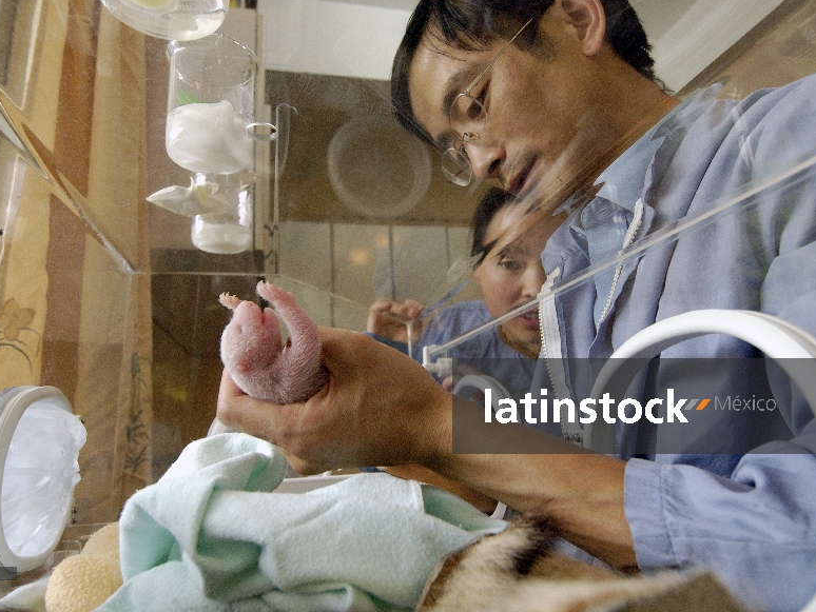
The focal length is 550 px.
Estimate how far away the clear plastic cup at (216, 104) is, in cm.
62.7
